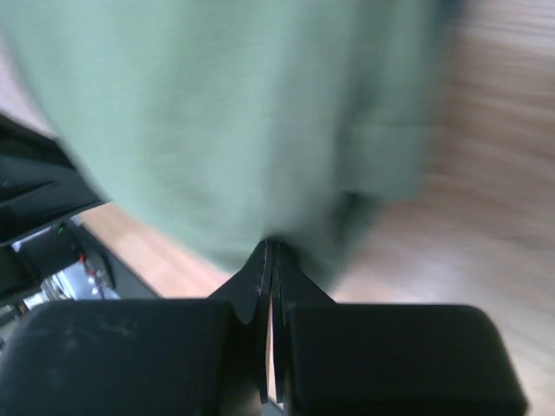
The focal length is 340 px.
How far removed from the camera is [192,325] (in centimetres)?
3.3

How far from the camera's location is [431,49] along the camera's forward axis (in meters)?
0.086

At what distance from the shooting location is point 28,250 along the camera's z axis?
454 mm

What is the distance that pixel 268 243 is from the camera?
136 millimetres

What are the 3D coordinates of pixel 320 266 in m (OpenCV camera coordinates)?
(0.018, 0.025, 0.145)

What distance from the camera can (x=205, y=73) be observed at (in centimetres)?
12.7

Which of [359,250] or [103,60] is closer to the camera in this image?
[359,250]

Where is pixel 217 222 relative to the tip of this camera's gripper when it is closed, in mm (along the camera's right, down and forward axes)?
(-26, -11, 7)

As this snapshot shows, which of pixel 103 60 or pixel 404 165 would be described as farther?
pixel 103 60

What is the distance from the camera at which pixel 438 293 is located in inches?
4.74

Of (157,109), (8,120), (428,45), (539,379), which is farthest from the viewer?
(8,120)

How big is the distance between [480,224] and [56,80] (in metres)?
0.217

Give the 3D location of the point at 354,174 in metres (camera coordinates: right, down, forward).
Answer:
(0.026, -0.011, 0.118)

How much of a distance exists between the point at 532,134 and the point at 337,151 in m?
0.053

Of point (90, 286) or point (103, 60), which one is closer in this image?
point (103, 60)

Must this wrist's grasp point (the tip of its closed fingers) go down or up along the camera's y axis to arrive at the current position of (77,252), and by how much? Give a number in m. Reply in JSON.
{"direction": "down", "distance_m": 0.047}

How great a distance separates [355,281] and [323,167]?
0.184 ft

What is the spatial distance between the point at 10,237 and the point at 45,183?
0.131 ft

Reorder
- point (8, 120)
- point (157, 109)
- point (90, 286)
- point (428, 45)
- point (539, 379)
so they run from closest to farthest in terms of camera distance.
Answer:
point (428, 45) < point (539, 379) < point (157, 109) < point (8, 120) < point (90, 286)

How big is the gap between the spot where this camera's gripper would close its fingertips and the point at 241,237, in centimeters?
1.5

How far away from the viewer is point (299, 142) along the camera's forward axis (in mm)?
118

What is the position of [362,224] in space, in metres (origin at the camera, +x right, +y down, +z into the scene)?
(0.032, 0.007, 0.129)

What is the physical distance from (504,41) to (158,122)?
0.428ft

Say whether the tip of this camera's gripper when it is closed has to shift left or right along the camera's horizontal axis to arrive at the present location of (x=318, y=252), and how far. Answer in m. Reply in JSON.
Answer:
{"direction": "right", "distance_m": 0.019}

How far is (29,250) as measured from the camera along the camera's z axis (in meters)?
0.453

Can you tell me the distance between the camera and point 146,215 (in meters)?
0.188
